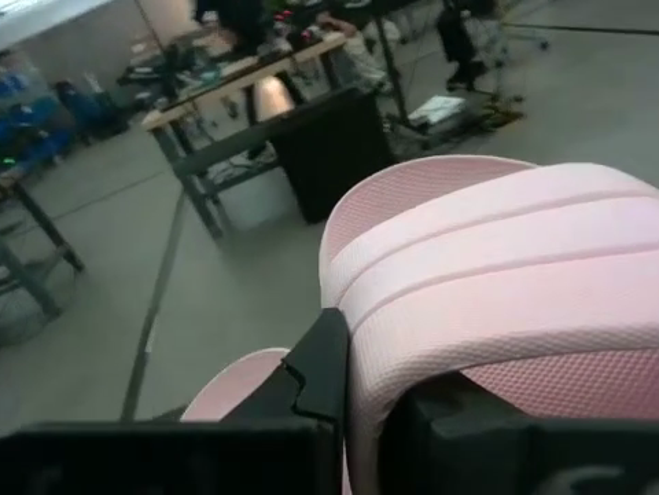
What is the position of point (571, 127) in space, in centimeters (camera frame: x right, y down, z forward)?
(128.5, -63.9, 241.2)

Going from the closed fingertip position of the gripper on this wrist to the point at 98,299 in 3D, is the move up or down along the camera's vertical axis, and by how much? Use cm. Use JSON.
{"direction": "down", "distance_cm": 30.2}

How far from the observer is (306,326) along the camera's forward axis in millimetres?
1869

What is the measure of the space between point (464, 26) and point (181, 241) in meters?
2.239

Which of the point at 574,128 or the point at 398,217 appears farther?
the point at 574,128

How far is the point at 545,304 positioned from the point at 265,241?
2525mm

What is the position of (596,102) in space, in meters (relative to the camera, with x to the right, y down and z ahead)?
(1.486, -0.808, 2.532)

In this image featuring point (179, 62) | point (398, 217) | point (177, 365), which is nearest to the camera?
point (398, 217)

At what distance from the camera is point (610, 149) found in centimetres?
213.8

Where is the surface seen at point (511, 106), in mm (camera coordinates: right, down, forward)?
(1097, -851, 2734)

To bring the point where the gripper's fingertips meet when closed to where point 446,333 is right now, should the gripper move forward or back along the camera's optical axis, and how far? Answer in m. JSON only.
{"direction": "back", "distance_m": 0.033}

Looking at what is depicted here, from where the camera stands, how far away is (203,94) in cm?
245.6

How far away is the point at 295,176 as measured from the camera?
2.396 meters

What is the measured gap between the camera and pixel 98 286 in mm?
2846

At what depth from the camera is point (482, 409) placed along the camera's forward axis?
61mm

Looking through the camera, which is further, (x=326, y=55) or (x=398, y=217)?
(x=326, y=55)

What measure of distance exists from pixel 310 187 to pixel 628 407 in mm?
2359

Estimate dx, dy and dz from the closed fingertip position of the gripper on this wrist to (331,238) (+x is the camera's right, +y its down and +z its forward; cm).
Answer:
(-0.5, -2.3, 3.9)

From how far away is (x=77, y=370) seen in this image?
2.143 metres

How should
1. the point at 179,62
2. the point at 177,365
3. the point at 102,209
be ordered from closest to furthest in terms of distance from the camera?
the point at 177,365
the point at 179,62
the point at 102,209

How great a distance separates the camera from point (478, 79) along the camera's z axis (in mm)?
2970

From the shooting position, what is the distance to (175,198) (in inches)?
143.56

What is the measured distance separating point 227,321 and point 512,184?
205.8cm

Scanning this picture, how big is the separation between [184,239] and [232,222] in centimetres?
36.2

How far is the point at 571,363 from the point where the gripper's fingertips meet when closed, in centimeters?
6.1

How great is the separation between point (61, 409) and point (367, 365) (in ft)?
7.698

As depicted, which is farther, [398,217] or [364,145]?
[364,145]
